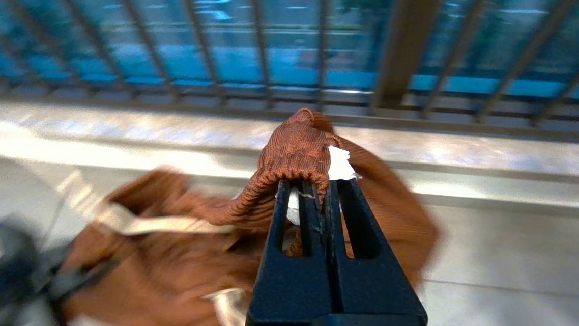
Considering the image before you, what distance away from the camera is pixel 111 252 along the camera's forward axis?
0.26m

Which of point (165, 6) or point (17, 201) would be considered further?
point (17, 201)

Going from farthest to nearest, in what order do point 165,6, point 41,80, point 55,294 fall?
point 41,80, point 165,6, point 55,294

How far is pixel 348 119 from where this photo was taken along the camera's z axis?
0.80 meters

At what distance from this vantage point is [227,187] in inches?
43.13

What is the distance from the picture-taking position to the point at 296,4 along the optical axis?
62.7cm

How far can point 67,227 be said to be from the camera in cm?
110.4

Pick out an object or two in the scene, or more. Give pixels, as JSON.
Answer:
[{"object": "gathered waistband", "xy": [322, 188]}]

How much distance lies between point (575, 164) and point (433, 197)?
362 mm

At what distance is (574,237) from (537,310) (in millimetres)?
293

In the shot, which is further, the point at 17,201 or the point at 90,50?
the point at 17,201

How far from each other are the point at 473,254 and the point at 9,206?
5.257ft

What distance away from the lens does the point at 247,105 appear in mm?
834

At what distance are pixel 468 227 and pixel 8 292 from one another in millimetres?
1153

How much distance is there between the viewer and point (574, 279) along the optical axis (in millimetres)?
950

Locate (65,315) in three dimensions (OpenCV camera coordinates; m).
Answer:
(-0.183, 0.124, 0.261)

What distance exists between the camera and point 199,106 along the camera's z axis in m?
0.87

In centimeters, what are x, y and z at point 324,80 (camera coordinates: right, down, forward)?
(7.8, -18.5, 74.0)
